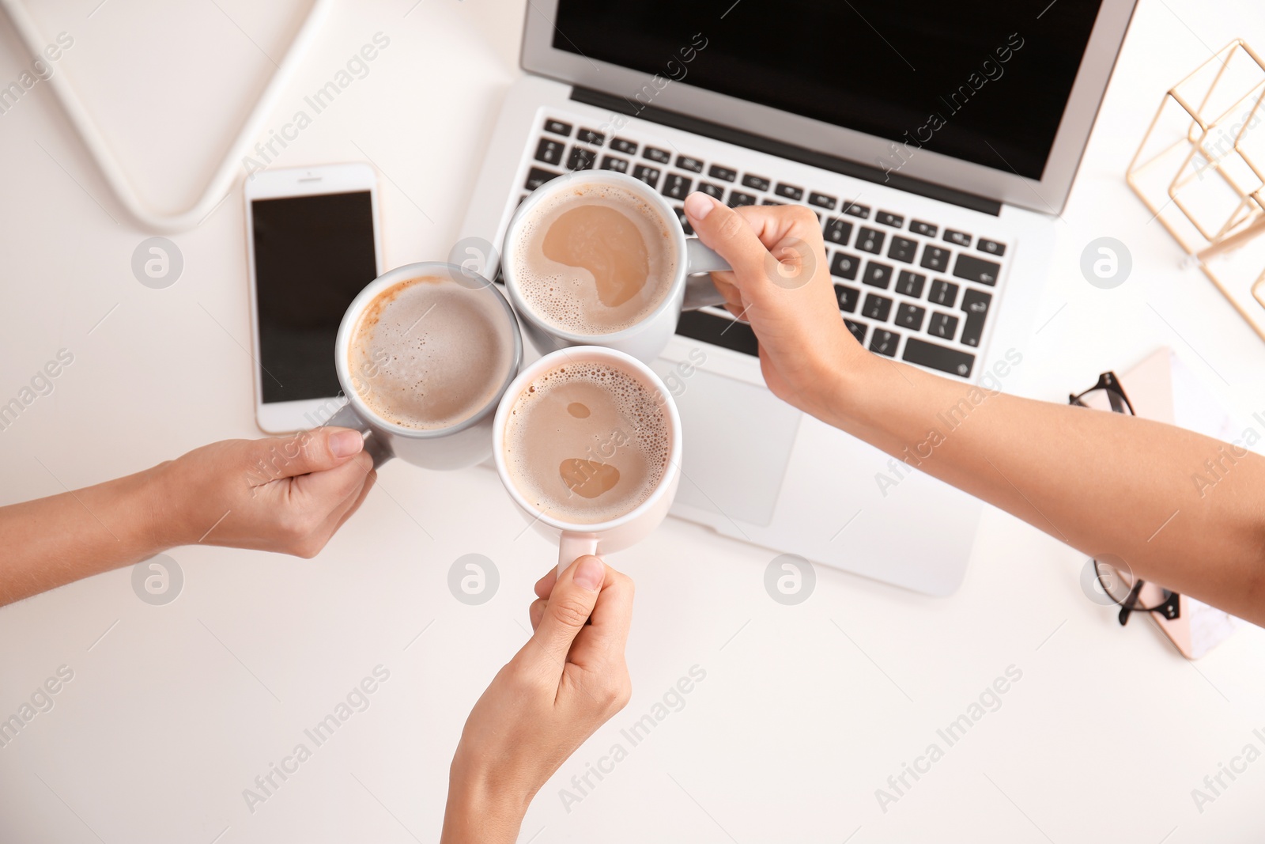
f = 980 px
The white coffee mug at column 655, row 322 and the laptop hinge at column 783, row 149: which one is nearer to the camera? the white coffee mug
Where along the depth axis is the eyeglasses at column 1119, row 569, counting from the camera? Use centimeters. about 54.6 centimeters
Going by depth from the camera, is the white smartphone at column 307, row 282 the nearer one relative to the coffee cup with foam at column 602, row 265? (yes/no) no
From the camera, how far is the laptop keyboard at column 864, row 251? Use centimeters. about 56.3 centimeters
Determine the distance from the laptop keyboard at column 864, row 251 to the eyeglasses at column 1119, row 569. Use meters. about 0.227 meters
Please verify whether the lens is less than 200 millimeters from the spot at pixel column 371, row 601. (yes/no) no
